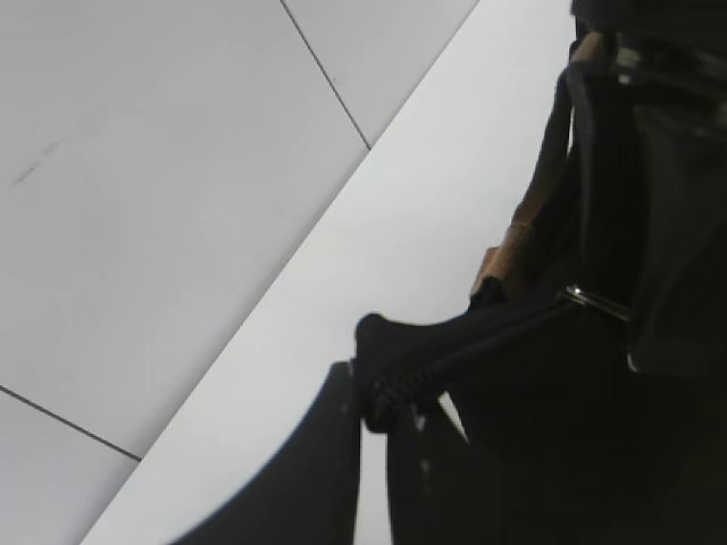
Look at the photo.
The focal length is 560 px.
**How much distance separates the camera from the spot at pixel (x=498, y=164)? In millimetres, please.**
500 mm from the camera.

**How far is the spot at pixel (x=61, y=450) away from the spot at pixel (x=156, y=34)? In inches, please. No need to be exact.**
roughly 14 in

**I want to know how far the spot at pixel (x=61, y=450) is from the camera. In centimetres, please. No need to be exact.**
47 cm, roughly.

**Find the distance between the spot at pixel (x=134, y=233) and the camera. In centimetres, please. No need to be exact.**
It's 44 cm away.

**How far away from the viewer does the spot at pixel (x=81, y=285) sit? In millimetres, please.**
Somewhere near 425 mm.

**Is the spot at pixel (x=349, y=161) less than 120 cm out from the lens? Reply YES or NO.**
YES

